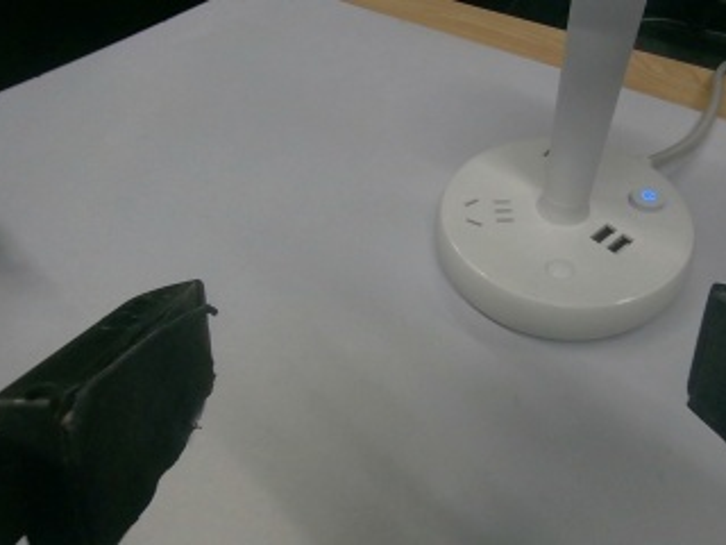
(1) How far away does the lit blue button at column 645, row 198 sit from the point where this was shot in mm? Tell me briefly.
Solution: Looks like 220 mm.
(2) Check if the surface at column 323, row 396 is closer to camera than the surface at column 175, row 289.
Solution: No.
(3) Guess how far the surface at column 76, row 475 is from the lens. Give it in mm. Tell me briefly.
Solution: Maybe 58 mm.
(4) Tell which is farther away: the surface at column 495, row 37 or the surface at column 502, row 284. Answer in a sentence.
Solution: It would be the surface at column 495, row 37.
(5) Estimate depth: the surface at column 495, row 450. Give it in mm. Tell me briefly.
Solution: Maybe 188 mm.
